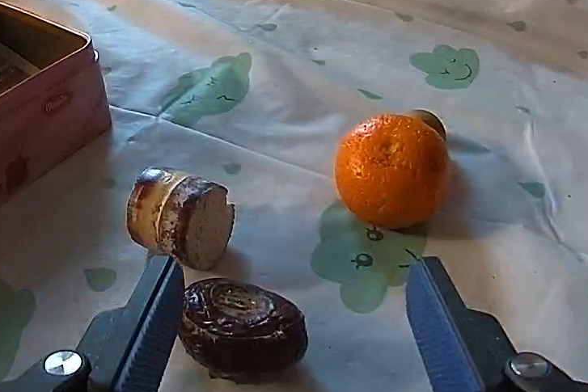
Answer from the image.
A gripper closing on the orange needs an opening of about 4.5 centimeters.
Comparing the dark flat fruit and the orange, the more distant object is the orange.
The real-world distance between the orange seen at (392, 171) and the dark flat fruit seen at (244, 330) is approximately 8.1 centimeters.
